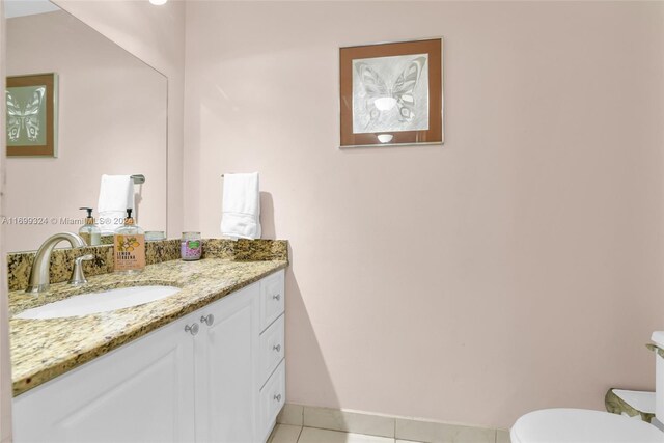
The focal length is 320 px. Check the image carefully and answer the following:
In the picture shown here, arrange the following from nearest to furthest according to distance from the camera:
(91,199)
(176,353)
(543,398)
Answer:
(176,353) < (91,199) < (543,398)

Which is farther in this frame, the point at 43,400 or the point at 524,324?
the point at 524,324

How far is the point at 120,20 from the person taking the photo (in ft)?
4.59

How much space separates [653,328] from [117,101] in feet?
8.29

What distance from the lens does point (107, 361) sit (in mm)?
619

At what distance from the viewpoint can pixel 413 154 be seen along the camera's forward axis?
1.56 meters

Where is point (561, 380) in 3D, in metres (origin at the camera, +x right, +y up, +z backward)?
(1.05, -0.73, -1.46)

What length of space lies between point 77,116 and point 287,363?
56.8 inches

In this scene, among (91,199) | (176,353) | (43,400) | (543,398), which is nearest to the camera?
(43,400)

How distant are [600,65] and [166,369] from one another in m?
2.02

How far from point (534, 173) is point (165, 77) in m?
1.89

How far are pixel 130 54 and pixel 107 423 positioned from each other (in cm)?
151

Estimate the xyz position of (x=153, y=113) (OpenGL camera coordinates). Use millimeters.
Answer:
(-894, 539, -1590)

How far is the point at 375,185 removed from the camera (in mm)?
1598

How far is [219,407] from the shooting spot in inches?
40.4

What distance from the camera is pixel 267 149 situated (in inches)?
66.9

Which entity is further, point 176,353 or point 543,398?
point 543,398

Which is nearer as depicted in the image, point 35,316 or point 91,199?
point 35,316

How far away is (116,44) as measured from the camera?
138cm

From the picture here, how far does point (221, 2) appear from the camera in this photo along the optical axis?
1.75 m

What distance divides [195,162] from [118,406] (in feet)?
4.55

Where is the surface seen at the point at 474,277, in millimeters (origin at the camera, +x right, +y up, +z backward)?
(682, -268, -1521)

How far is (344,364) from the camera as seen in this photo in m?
1.64
